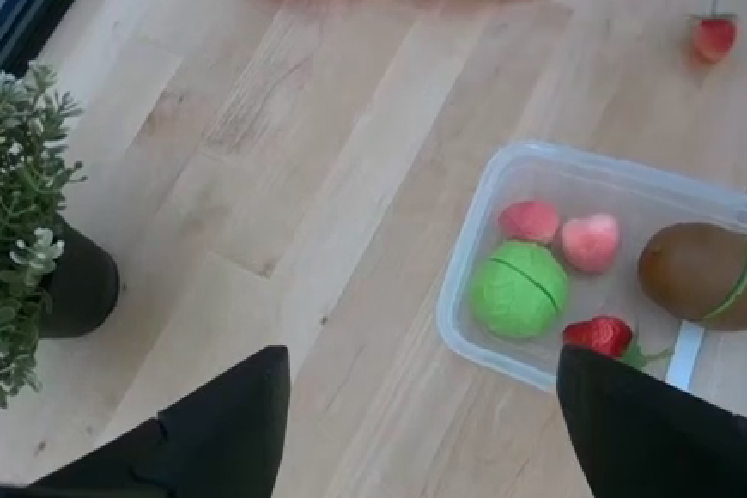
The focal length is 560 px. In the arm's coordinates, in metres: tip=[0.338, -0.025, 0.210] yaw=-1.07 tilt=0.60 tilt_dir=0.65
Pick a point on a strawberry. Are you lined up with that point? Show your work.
Strawberry: at (600, 335)
Spot straight below the gripper: (436, 405)
Error right in the image ~ 0.085 m
Error up in the image ~ 0.033 m
Image right, in the arm's axes = (cos(yaw), sin(yaw)) = (cos(-1.07), sin(-1.07)) = (0.480, -0.877)
Image up, in the arm's axes = (-sin(yaw), cos(yaw)) = (0.877, 0.480)
Move = error right * image right + error up * image up = 0.085 * (0.480, -0.877) + 0.033 * (0.877, 0.480) = (0.070, -0.059) m
New position = tip + move = (0.338, -0.025) + (0.070, -0.059) = (0.408, -0.084) m
Distance to move = sqrt(0.070**2 + (-0.059)**2) = 0.092 m
Lined up (within 0.02 m)? 0.092 >= 0.02, so no
